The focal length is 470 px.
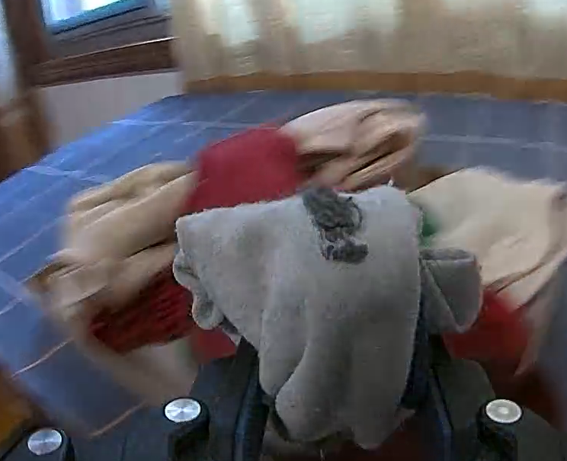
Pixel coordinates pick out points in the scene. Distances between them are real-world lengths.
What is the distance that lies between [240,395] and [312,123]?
0.21 metres

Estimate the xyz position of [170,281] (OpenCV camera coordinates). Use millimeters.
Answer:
(-62, 28, 252)

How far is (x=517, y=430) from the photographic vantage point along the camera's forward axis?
66mm

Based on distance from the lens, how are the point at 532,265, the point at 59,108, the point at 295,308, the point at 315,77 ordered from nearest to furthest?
the point at 295,308 → the point at 532,265 → the point at 315,77 → the point at 59,108

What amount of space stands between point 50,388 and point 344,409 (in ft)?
0.76

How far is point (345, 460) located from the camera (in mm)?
179

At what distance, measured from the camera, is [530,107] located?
505 mm

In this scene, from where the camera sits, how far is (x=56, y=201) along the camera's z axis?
0.50 meters

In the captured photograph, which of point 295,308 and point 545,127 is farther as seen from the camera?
point 545,127

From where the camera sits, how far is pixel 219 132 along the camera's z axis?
0.60m

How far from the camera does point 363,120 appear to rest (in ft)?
0.88

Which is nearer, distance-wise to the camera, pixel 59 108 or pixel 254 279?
pixel 254 279

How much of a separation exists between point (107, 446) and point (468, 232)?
20.2cm

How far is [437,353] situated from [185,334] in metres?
0.18

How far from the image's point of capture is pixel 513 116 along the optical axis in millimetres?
488

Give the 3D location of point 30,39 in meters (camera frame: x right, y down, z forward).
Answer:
(-0.807, -0.572, 1.222)

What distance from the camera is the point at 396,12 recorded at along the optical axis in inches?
21.82
